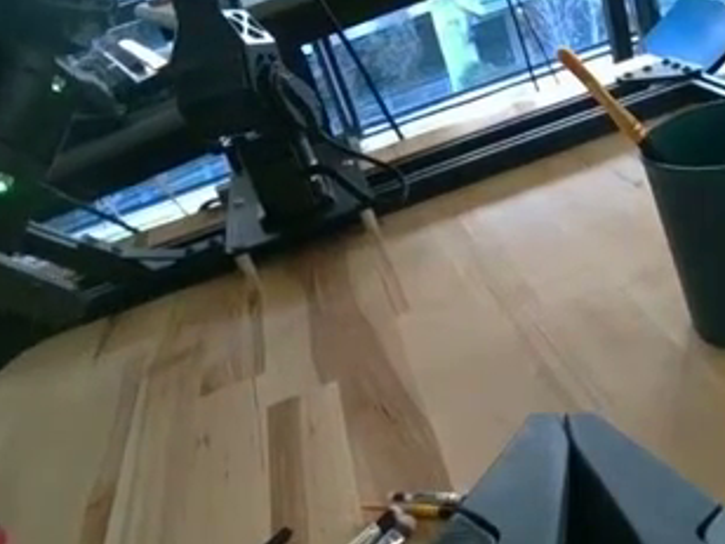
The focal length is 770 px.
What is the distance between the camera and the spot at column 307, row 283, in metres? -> Around 0.60 metres
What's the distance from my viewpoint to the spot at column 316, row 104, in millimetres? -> Around 666 millimetres
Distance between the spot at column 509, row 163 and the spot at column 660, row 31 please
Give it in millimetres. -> Around 3064 millimetres
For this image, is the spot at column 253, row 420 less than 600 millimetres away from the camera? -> Yes
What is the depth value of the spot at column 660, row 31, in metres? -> Around 3.30 metres
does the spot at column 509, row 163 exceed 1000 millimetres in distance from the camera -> No
